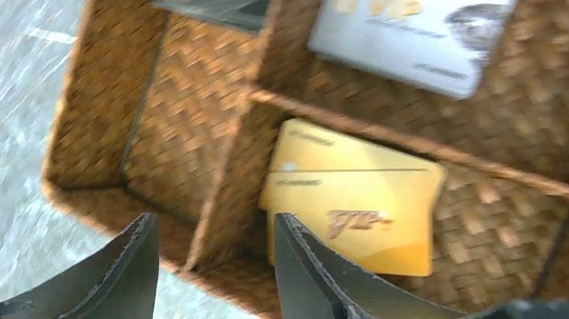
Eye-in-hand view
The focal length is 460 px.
From the camera's view, which of right or left makes the statement 'the gold card at (313, 148) lies to the ___ of the thin credit card at (413, 17)' untrue?
Answer:
Right
With pixel x increasing to the right, is the image centre's x minus the woven tray at (183, 93)'s x-coordinate negative or positive?
Answer:
Positive
Taking min over x of the image's centre point and the woven tray at (183, 93), which would be picked, the centre or the object?
Answer:
The object
Would moving the gripper rightward in the image take it from the thin credit card at (413, 17) toward the gold card at (313, 148)?
Answer:
No
When handing tools across in bottom-to-top image order, which of the thin credit card at (413, 17) or the gold card at (313, 148) passes over first?
Answer:
The gold card
